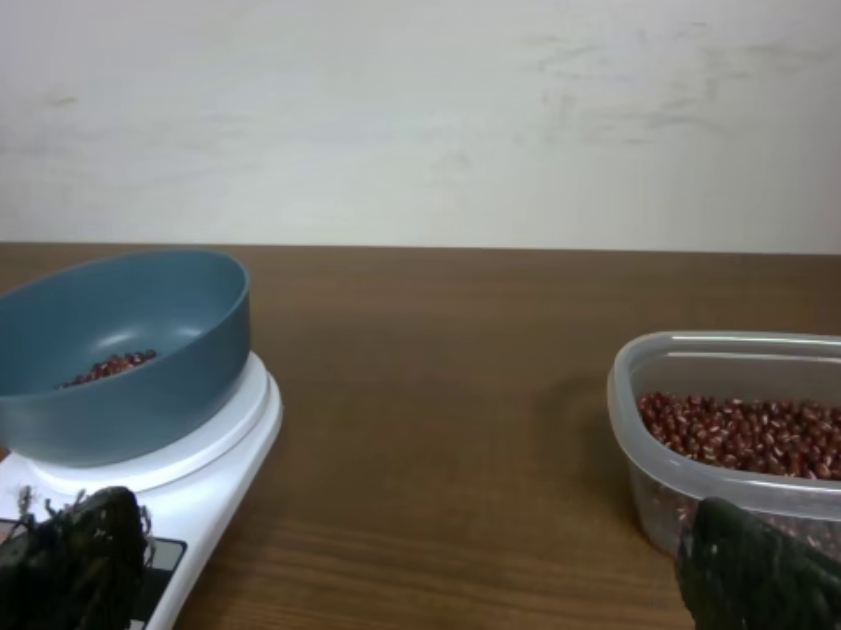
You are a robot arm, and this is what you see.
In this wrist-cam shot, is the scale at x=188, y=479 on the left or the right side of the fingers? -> For the scale at x=188, y=479, it's left.
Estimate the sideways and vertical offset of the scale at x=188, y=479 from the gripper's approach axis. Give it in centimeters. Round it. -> The gripper should go 13 cm to the left and 14 cm down.
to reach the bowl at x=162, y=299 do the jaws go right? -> No.
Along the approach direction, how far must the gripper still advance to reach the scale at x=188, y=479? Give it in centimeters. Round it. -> The scale at x=188, y=479: 17 cm.
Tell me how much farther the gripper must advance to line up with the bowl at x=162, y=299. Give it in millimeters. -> 296 mm from the fingertips.
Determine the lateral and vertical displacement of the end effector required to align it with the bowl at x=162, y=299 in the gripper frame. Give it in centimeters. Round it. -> To line the gripper up with the bowl at x=162, y=299 in its own frame, it should move 18 cm to the left and 9 cm down.
